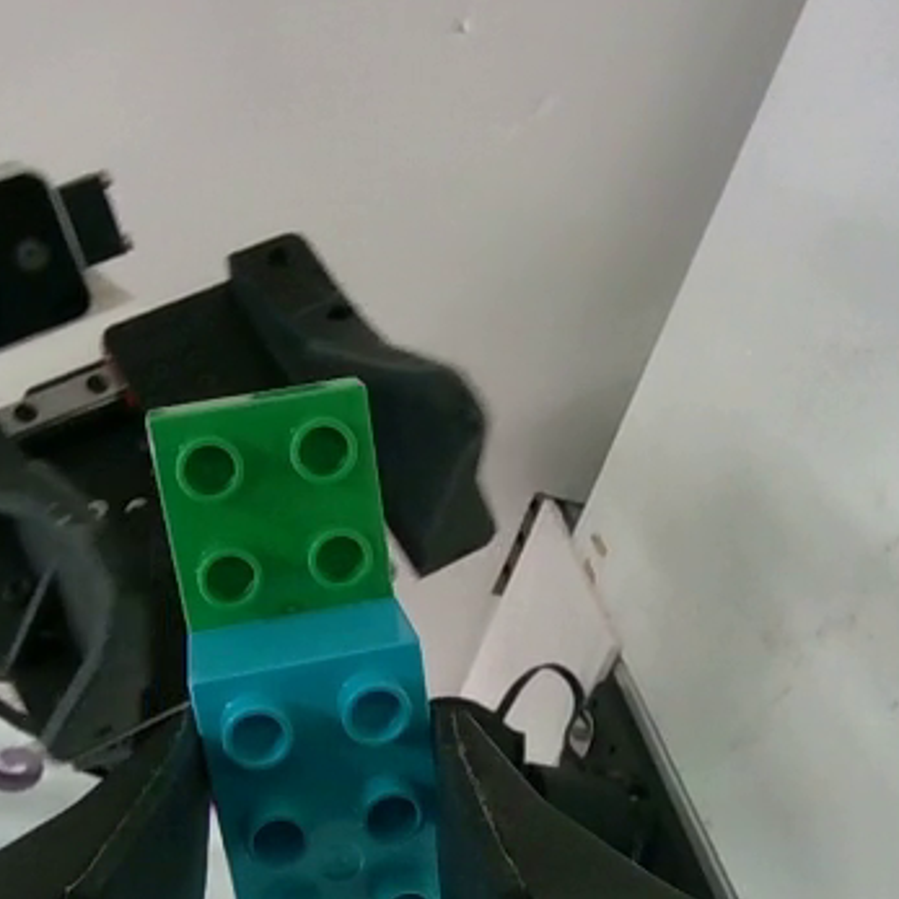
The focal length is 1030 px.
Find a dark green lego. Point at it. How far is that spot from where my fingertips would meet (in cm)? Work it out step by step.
Where the fingertips would meet: pixel (326, 733), depth: about 14.9 cm
Dark green lego: pixel (268, 483), depth: about 14.8 cm
Forward = object depth - fingertip depth = 14.8 - 14.9 = -0.1 cm
Right of the fingertips: about -0.8 cm
Down from the fingertips: about -3.6 cm
Straight-line distance = sqrt(forward^2 + right^2 + down^2) = sqrt((-0.1)^2 + (-0.8)^2 + (-3.6)^2) = 3.7 cm
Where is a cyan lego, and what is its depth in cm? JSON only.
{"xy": [309, 703], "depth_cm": 13.8}
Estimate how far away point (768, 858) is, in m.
0.420
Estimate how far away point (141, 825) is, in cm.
10.0
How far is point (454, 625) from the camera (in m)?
0.839
